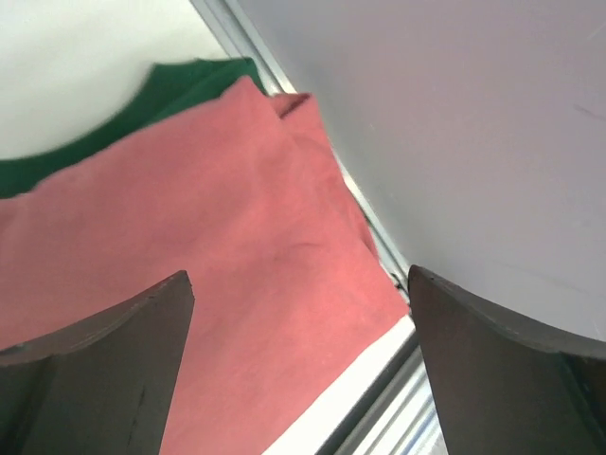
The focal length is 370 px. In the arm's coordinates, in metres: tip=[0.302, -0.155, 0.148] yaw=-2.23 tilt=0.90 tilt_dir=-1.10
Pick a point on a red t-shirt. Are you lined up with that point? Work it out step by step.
Red t-shirt: at (227, 227)
Where the gripper would land if it went straight down: (215, 240)
Error right in the picture ≈ 0.010 m
Error up in the picture ≈ 0.009 m
Picture right, in the arm's axes = (cos(yaw), sin(yaw)) = (cos(-2.23), sin(-2.23)) = (-0.612, -0.790)
Picture up, in the arm's axes = (-sin(yaw), cos(yaw)) = (0.790, -0.612)
Move = error right × picture right + error up × picture up = 0.010 × (-0.612, -0.790) + 0.009 × (0.790, -0.612) = (0.001, -0.013) m
New position = tip + move = (0.302, -0.155) + (0.001, -0.013) = (0.303, -0.168) m
Distance to move = √(0.001² + (-0.013)²) = 0.013 m
Lined up (within 0.02 m)? 0.013 < 0.02, so yes
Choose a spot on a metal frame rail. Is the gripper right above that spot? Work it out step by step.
Metal frame rail: at (379, 417)
Where the gripper would land if it went straight down: (215, 240)
Error right in the picture ≈ 0.171 m
Error up in the picture ≈ -0.200 m
Picture right, in the arm's axes = (cos(yaw), sin(yaw)) = (cos(-2.23), sin(-2.23)) = (-0.612, -0.790)
Picture up, in the arm's axes = (-sin(yaw), cos(yaw)) = (0.790, -0.612)
Move = error right × picture right + error up × picture up = 0.171 × (-0.612, -0.790) + (-0.200) × (0.790, -0.612) = (-0.263, -0.013) m
New position = tip + move = (0.302, -0.155) + (-0.263, -0.013) = (0.039, -0.168) m
Distance to move = √((-0.263)² + (-0.013)²) = 0.263 m
Lined up (within 0.02 m)? 0.263 ≥ 0.02, so no
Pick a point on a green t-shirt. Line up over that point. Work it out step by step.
Green t-shirt: at (185, 87)
Where the gripper would land if it went straight down: (215, 240)
Error right in the picture ≈ -0.017 m
Error up in the picture ≈ 0.111 m
Picture right, in the arm's axes = (cos(yaw), sin(yaw)) = (cos(-2.23), sin(-2.23)) = (-0.612, -0.790)
Picture up, in the arm's axes = (-sin(yaw), cos(yaw)) = (0.790, -0.612)
Move = error right × picture right + error up × picture up = -0.017 × (-0.612, -0.790) + 0.111 × (0.790, -0.612) = (0.098, -0.055) m
New position = tip + move = (0.302, -0.155) + (0.098, -0.055) = (0.400, -0.210) m
Distance to move = √(0.098² + (-0.055)²) = 0.112 m
Lined up before the move (within 0.02 m)? 0.112 ≥ 0.02, so no
